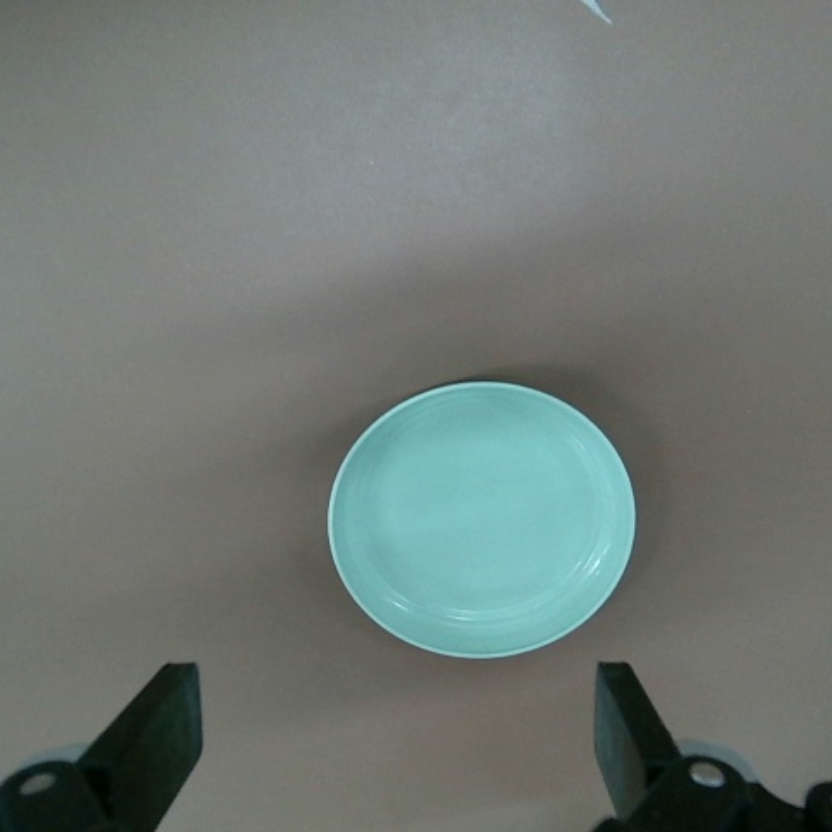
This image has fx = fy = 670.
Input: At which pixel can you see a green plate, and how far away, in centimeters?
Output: (484, 519), 45 centimetres
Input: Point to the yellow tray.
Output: Not in view.
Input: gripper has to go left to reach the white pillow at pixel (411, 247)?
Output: Can't see any white pillow.
